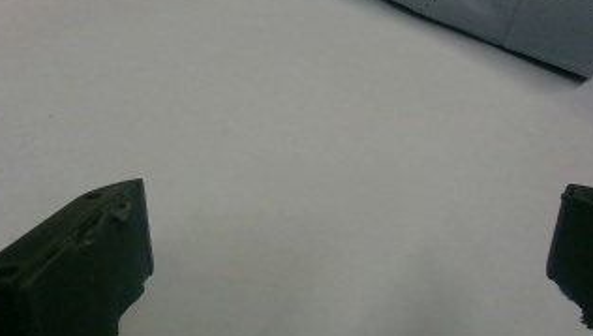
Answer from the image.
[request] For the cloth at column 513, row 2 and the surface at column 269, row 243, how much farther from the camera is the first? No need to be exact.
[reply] 9 centimetres.
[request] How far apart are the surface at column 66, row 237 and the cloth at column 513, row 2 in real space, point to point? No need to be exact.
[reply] 27 centimetres.
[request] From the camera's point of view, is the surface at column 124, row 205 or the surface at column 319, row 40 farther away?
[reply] The surface at column 319, row 40.
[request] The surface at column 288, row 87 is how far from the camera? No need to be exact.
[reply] 22 centimetres.
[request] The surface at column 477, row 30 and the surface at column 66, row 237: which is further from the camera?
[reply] The surface at column 477, row 30.
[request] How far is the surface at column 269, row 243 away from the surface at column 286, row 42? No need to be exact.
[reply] 14 centimetres.
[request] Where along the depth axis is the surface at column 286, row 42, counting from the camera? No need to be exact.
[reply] 25 centimetres.
